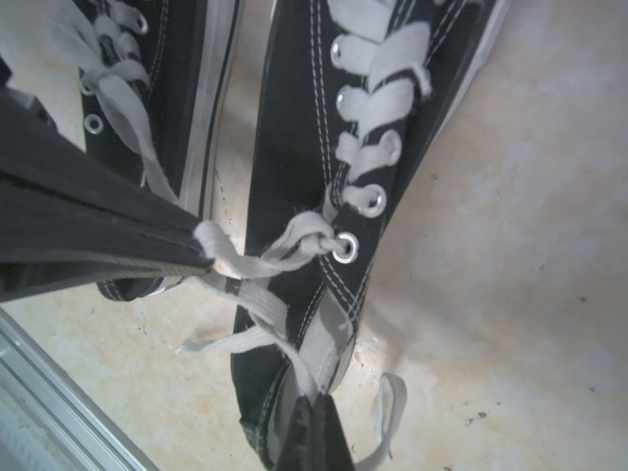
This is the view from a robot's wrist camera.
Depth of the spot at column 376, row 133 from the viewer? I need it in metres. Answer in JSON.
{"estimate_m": 0.079}
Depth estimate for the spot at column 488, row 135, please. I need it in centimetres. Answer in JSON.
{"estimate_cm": 11.5}
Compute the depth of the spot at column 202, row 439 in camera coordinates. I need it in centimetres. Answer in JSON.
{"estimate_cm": 19.3}
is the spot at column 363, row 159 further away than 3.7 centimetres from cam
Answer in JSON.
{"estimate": true}
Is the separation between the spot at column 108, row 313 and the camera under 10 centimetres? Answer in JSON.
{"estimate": false}
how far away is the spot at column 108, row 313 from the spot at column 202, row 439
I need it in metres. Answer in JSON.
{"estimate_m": 0.116}
